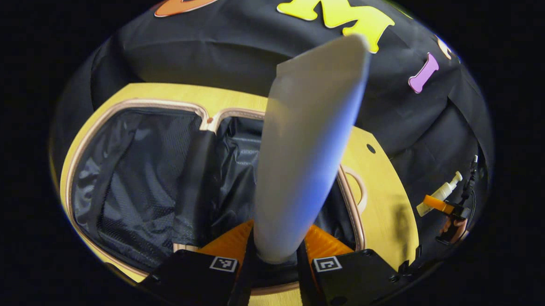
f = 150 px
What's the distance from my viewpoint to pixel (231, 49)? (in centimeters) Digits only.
30.4

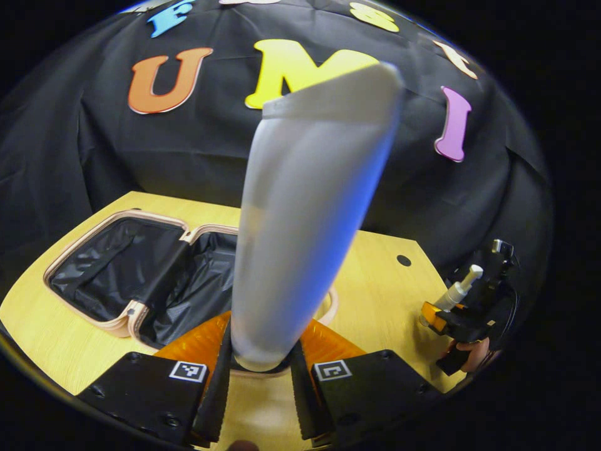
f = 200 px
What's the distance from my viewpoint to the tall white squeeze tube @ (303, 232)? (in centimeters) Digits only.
6.2

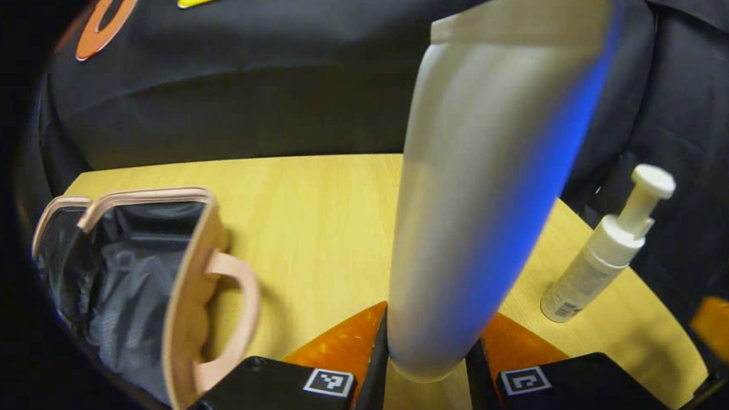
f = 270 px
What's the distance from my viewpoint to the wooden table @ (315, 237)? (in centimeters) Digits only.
30.4

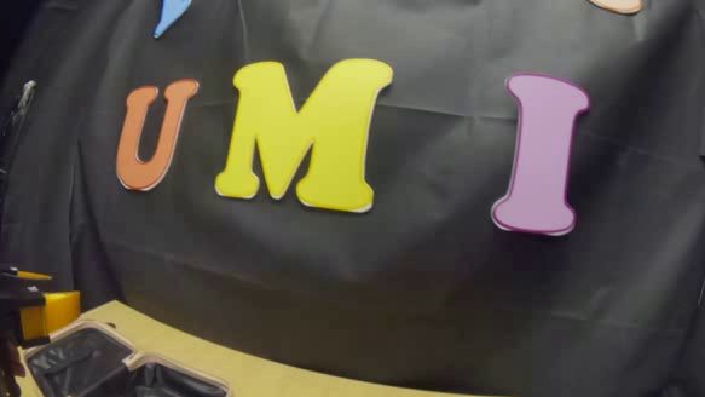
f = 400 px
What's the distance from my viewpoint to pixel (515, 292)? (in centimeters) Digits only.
63.3

